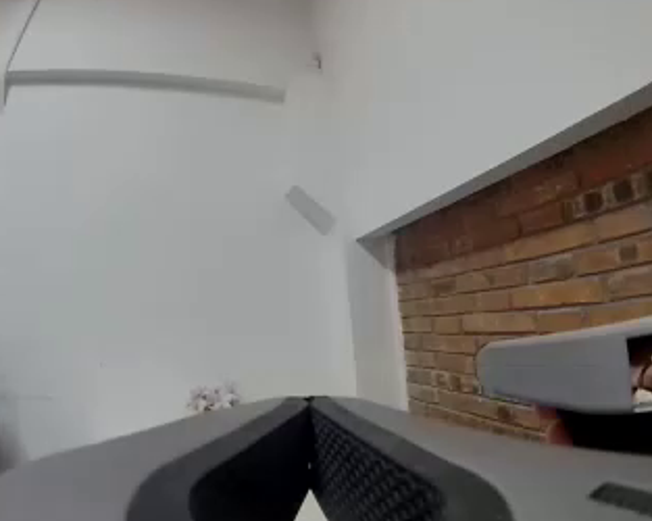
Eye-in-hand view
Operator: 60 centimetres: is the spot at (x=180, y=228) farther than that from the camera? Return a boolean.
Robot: true
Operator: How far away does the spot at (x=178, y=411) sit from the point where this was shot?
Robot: About 40.0 inches.
